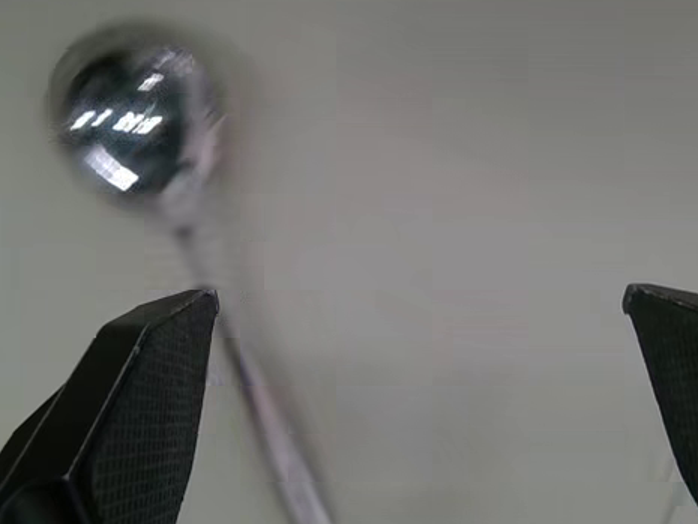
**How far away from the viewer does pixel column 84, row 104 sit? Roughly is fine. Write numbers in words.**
fifteen centimetres

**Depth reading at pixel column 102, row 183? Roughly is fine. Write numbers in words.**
sixteen centimetres

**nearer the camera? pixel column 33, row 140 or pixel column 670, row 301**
pixel column 670, row 301

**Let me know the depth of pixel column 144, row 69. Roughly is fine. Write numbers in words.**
fifteen centimetres

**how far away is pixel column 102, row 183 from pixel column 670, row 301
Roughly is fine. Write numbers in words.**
fourteen centimetres

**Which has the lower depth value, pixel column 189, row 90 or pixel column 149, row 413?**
pixel column 149, row 413

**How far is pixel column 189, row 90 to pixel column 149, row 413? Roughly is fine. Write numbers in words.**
eleven centimetres

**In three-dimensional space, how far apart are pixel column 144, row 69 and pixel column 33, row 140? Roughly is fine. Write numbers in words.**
three centimetres

